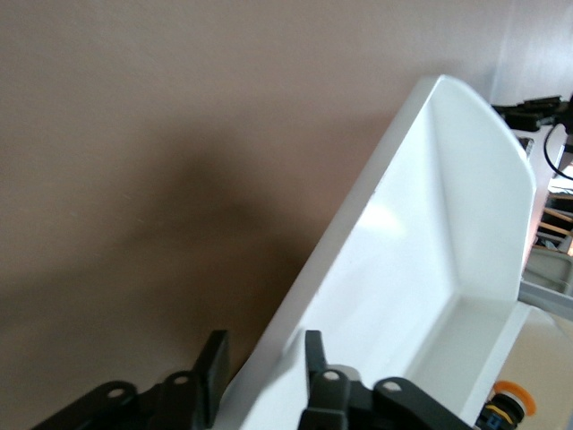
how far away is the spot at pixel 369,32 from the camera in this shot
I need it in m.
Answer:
0.396
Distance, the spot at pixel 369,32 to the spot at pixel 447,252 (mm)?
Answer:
262
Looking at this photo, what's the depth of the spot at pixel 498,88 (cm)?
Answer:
70.1
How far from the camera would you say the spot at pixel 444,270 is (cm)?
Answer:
37.8
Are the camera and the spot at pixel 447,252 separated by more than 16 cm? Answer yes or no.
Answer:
yes
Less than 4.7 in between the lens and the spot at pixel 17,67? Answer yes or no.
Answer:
no
